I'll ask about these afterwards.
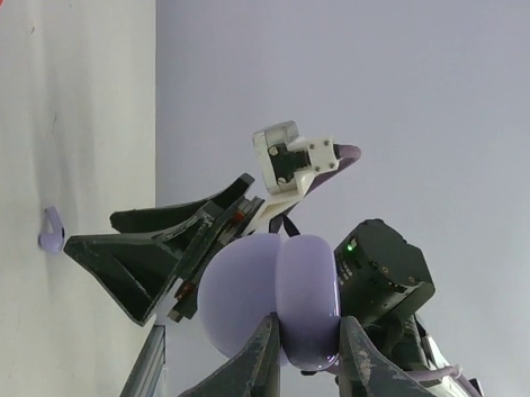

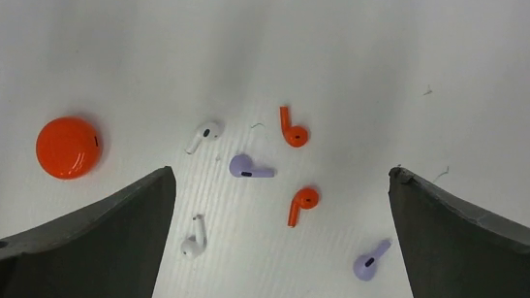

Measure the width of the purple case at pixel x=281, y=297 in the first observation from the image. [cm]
2.0 centimeters
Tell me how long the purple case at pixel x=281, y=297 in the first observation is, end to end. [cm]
4.4 centimeters
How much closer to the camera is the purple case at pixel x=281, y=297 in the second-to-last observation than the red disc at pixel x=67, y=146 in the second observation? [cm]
15.1 centimeters
